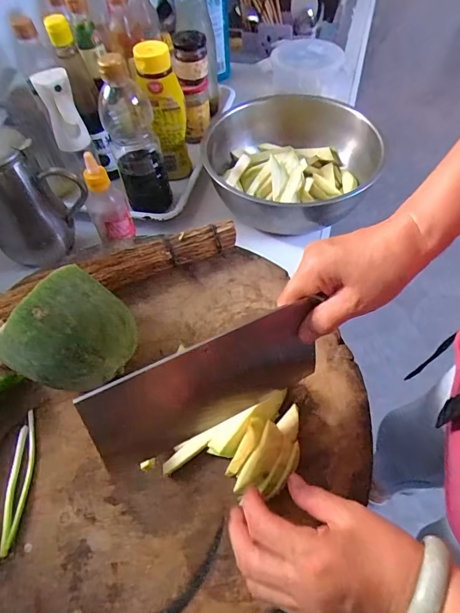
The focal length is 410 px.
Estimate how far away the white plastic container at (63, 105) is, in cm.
60.2
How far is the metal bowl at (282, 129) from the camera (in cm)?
68.5
